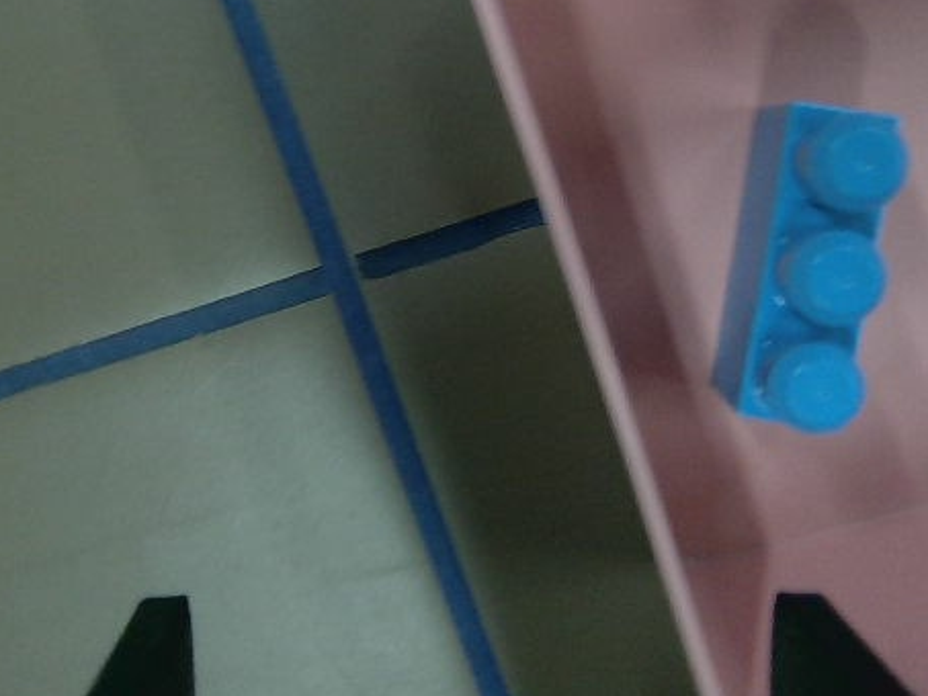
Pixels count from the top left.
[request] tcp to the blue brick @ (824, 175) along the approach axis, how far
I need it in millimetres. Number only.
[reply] 130
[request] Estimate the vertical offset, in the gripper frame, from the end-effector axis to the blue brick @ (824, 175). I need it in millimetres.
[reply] 71 up
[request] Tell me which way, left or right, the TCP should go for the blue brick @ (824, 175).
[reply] right
